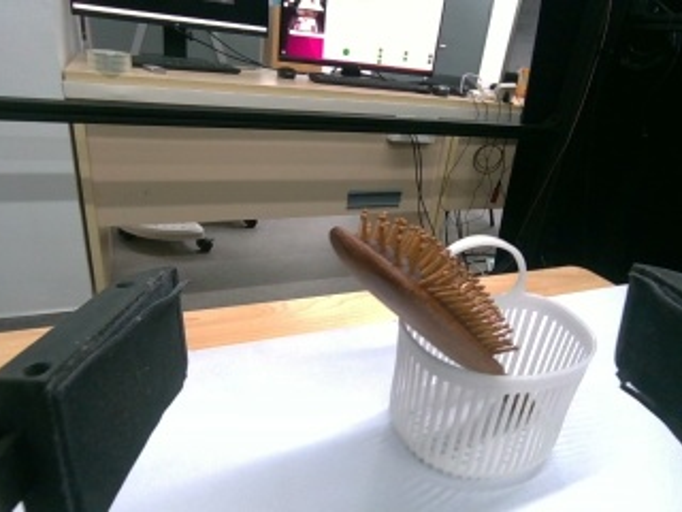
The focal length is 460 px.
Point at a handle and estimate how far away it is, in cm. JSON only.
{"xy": [476, 240], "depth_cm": 32.6}
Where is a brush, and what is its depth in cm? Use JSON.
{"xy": [408, 269], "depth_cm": 22.3}
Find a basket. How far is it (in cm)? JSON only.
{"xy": [476, 421], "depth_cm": 28.4}
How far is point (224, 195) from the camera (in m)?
1.430
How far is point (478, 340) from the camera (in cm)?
25.0
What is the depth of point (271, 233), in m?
2.161
